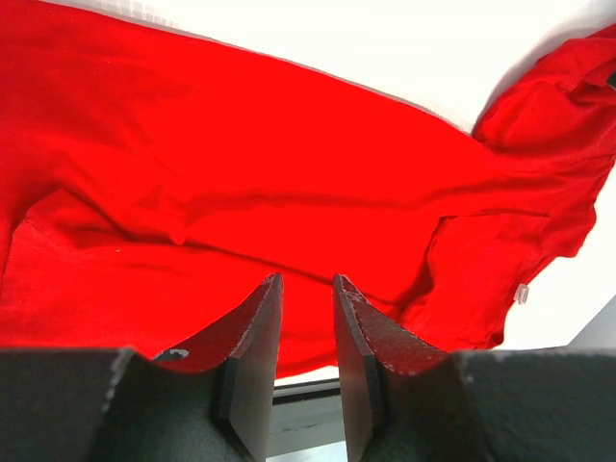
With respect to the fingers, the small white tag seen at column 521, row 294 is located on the right.
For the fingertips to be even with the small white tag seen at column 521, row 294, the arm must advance 0.169 metres.
